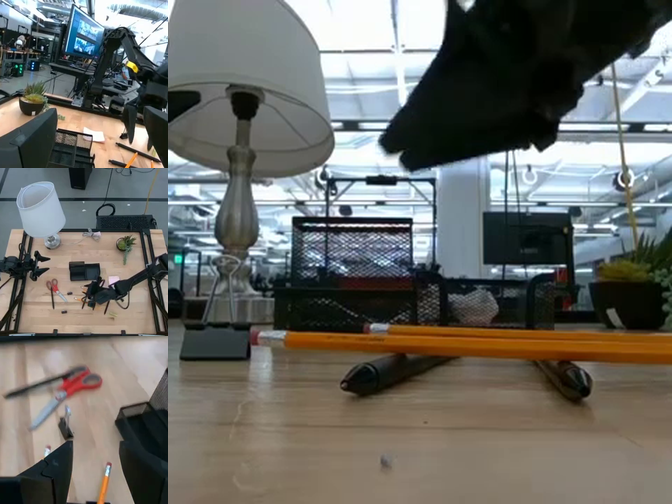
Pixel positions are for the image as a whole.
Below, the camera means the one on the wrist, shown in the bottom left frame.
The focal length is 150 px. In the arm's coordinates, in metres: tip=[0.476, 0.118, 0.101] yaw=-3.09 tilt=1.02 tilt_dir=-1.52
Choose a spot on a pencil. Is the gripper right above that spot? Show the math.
Pencil: at (104, 485)
Spot straight below the gripper: (88, 486)
Gap right in the picture ≈ 0.021 m
Gap up in the picture ≈ 0.001 m
Picture right, in the arm's axes = (cos(yaw), sin(yaw)) = (cos(-3.09), sin(-3.09)) = (-0.999, -0.052)
Picture up, in the arm's axes = (-sin(yaw), cos(yaw)) = (0.052, -0.999)
Move = gap right * picture right + gap up * picture up = 0.021 * (-0.999, -0.052) + 0.001 * (0.052, -0.999) = (-0.021, -0.002) m
New position = tip + move = (0.476, 0.118) + (-0.021, -0.002) = (0.455, 0.116) m
Length of the move = sqrt((-0.021)^2 + (-0.002)^2) = 0.021 m
Lined up (within 0.02 m)? 0.021 >= 0.02, so no
